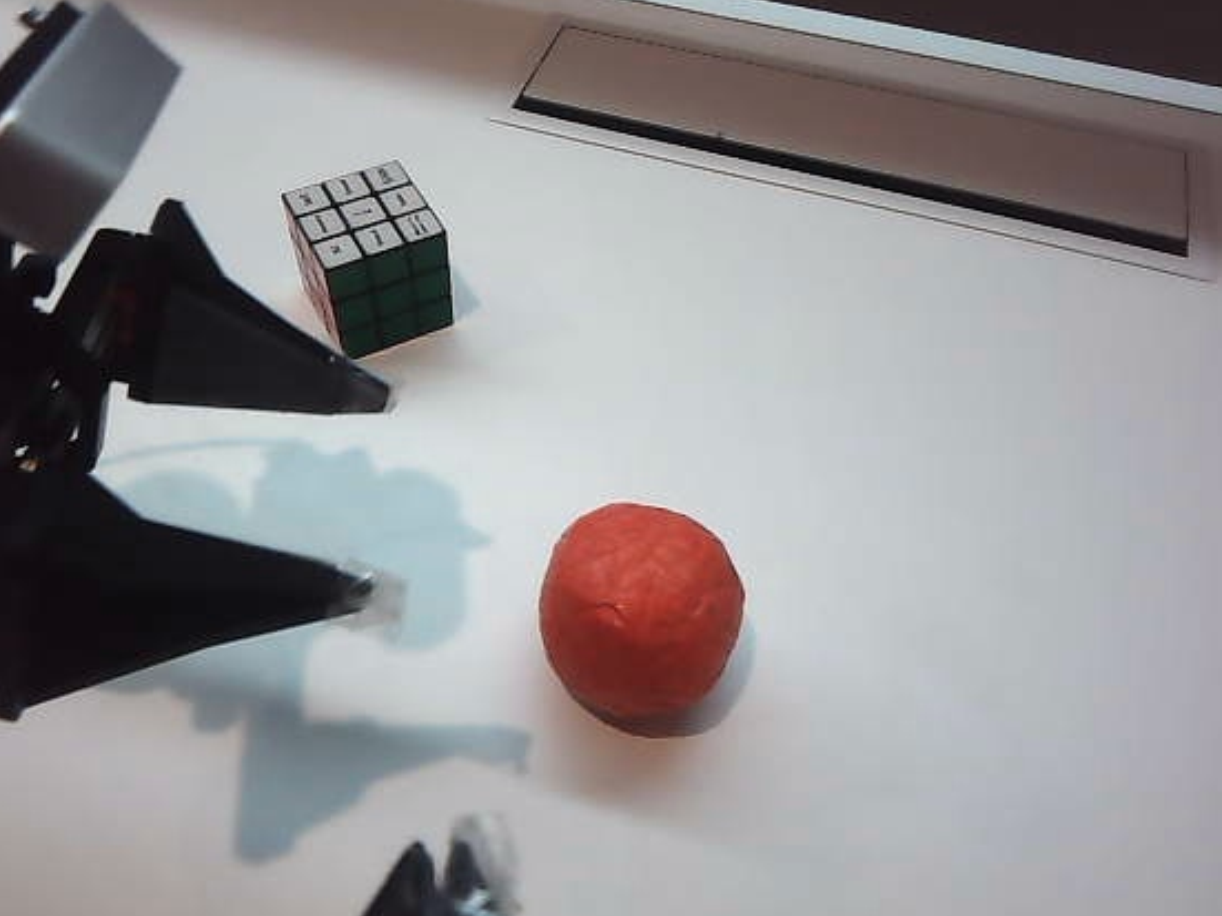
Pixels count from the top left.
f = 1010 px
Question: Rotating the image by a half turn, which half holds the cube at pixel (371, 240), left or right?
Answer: Right

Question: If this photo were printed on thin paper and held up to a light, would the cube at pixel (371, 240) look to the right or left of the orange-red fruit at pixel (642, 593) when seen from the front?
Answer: Left

